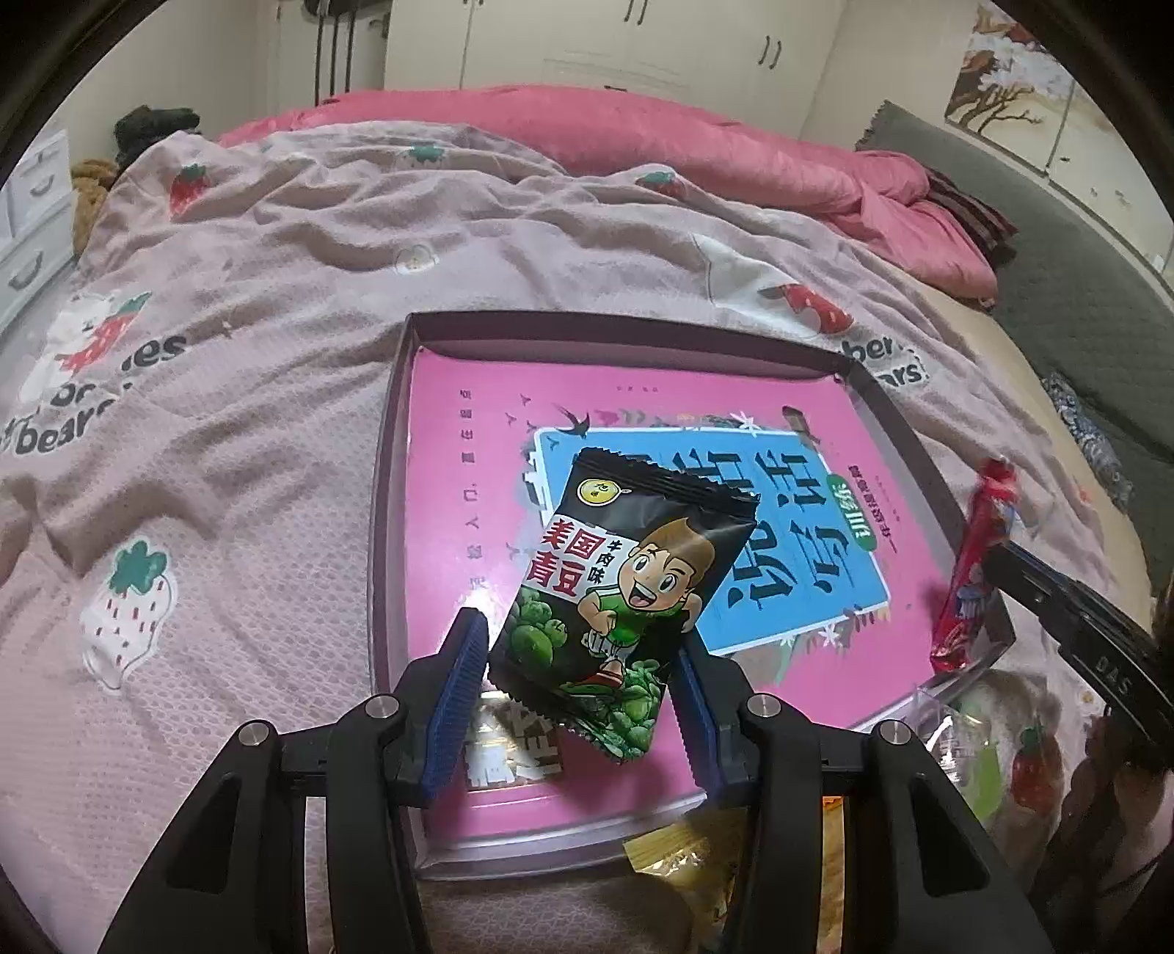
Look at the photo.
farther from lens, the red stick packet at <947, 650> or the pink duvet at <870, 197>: The pink duvet
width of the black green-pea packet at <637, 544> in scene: 0.038 m
